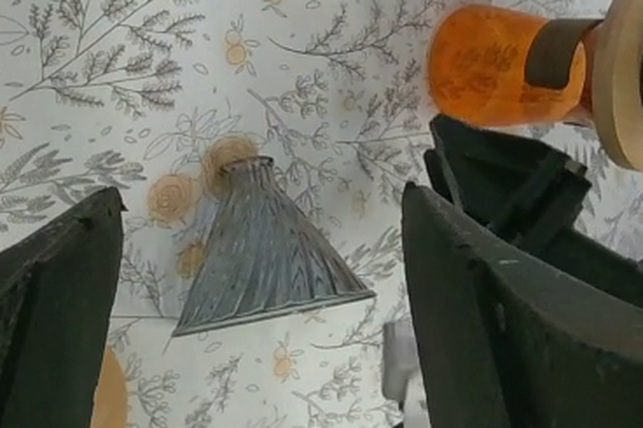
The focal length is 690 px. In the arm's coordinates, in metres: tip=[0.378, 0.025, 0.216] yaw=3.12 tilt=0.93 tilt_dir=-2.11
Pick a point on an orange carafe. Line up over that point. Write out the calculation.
Orange carafe: at (481, 42)
Going straight down, the gripper lands at: (15, 123)
Error right in the picture ≈ 0.300 m
Error up in the picture ≈ 0.040 m
Picture right, in the arm's axes = (cos(yaw), sin(yaw)) = (cos(3.12), sin(3.12)) = (-1.000, 0.022)
Picture up, in the arm's axes = (-sin(yaw), cos(yaw)) = (-0.022, -1.000)
Move = error right · picture right + error up · picture up = 0.300 · (-1.000, 0.022) + 0.040 · (-0.022, -1.000) = (-0.301, -0.033) m
Goal = tip + move = (0.378, 0.025) + (-0.301, -0.033) = (0.077, -0.008) m
Distance to move = √((-0.301)² + (-0.033)²) = 0.303 m
Lined up already (within 0.02 m)? 0.303 ≥ 0.02, so no
